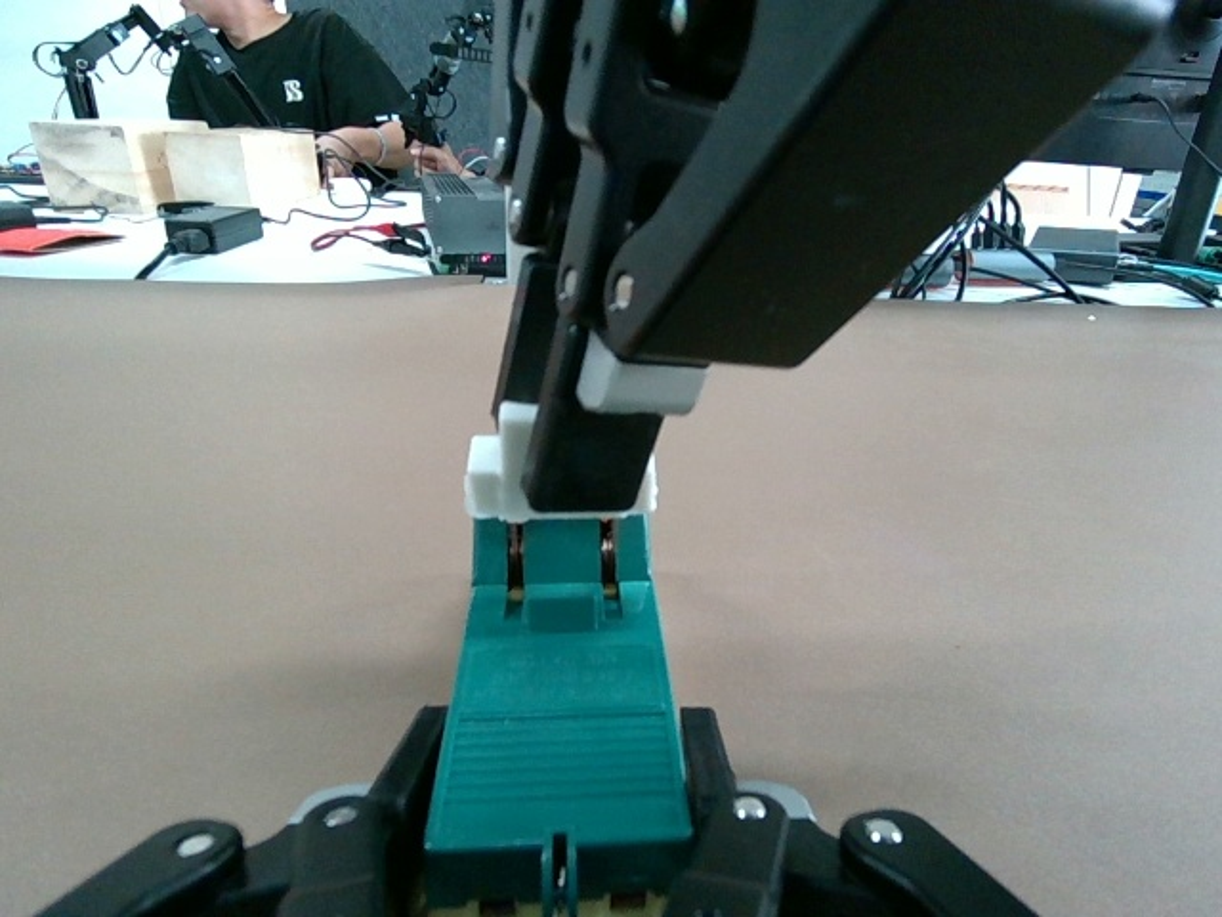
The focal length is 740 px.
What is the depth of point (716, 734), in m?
0.145
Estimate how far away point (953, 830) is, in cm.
15.1
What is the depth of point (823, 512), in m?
0.272
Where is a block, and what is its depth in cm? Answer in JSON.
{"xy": [231, 167], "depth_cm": 89.9}
